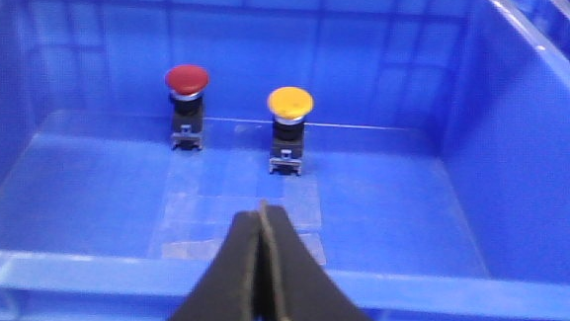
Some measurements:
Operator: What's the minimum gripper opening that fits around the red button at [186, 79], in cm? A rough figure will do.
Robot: 4
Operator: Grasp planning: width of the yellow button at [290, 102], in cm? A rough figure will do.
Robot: 4
